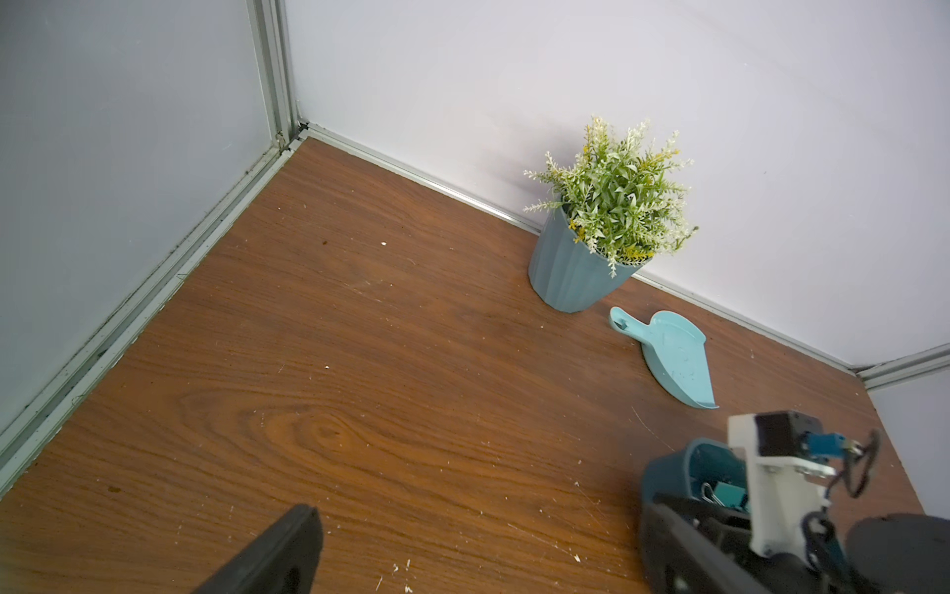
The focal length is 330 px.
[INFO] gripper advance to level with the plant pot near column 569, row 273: 0.334 m
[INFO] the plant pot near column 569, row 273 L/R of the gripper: Right
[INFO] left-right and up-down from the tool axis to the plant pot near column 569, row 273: Right 0.119 m, down 0.058 m
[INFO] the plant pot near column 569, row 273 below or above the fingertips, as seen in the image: Above
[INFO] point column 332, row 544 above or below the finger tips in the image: Below
